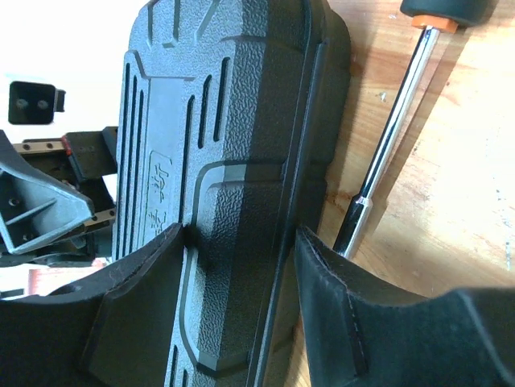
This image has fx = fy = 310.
Measured against the claw, the yellow board @ 440,234 lies right.
The distance between the lens and the yellow board @ 440,234 is 11.5 centimeters.
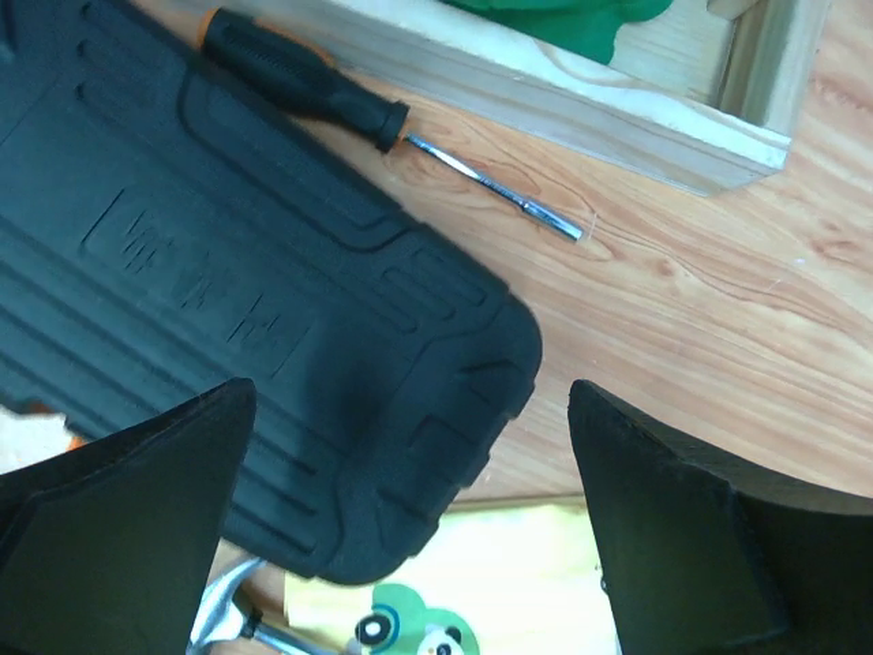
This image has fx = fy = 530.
Measured against the claw, the yellow board @ 513,569 lies right.
The distance between the lens and the black-handled screwdriver @ 287,68 is 22.5 centimeters.
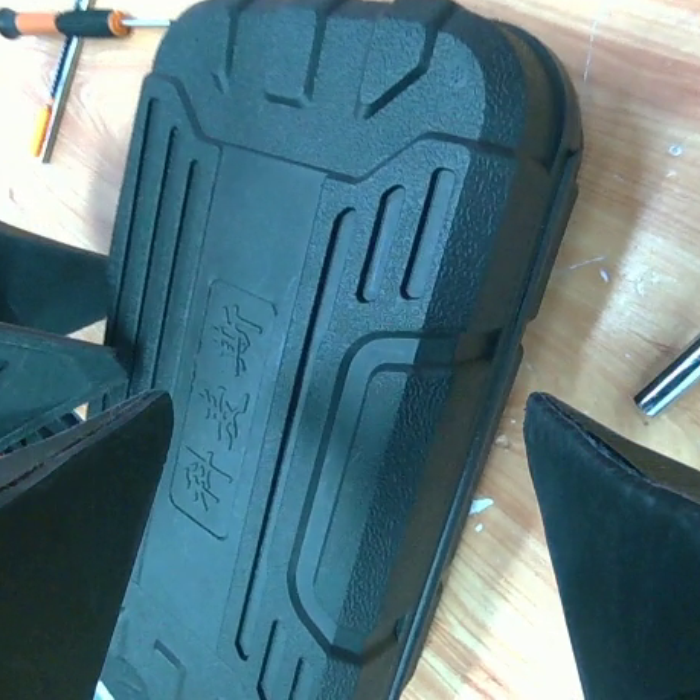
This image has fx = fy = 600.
Measured against the claw, the black-handled screwdriver @ 92,22 lies left.
The distance between the lens and the black-handled screwdriver @ 92,22 is 29.5 centimeters.
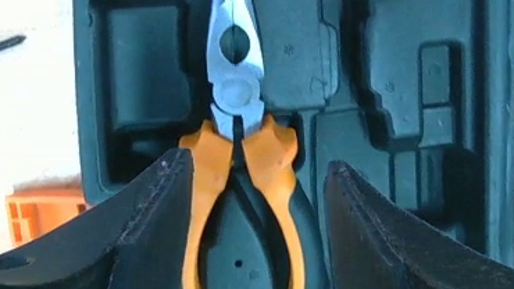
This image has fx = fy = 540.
Measured against the claw, the tool case @ 493,65 lies right.
The distance between the lens and the pliers @ 234,56 is 17.5 centimeters.
